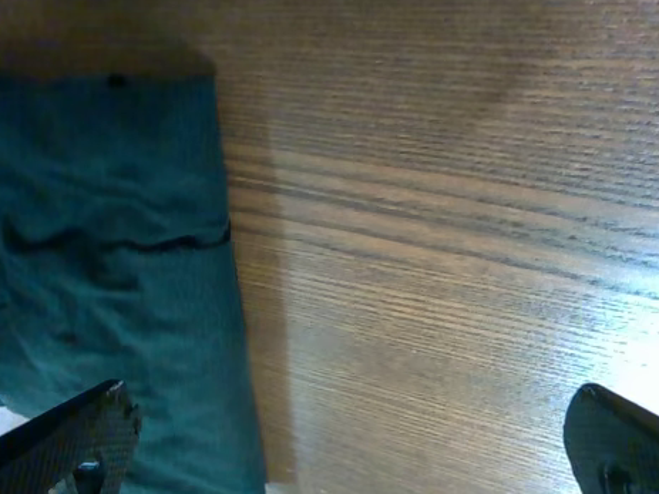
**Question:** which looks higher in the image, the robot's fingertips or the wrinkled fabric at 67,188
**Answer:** The wrinkled fabric at 67,188.

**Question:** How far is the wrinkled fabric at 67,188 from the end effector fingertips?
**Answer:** 16.0 cm.

